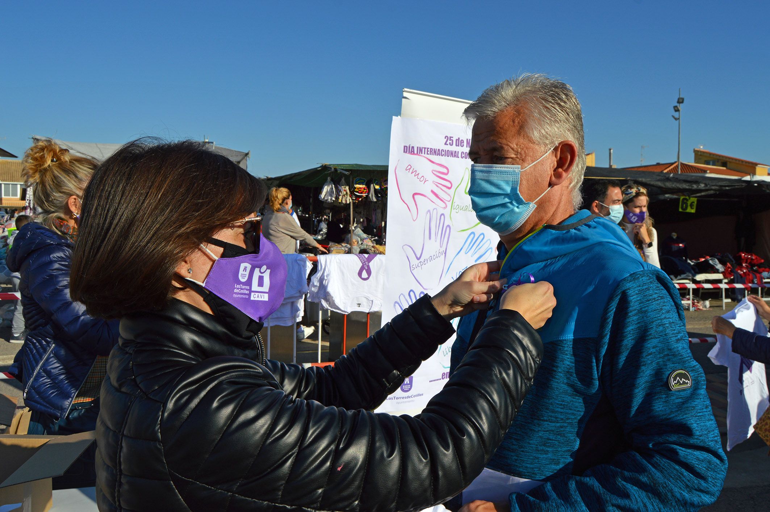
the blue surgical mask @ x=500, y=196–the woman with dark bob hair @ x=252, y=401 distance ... 1.9 ft
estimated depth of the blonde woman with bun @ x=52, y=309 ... 5.6 ft
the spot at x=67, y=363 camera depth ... 5.7 ft
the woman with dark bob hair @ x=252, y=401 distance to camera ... 3.0 ft
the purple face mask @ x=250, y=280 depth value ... 3.5 ft
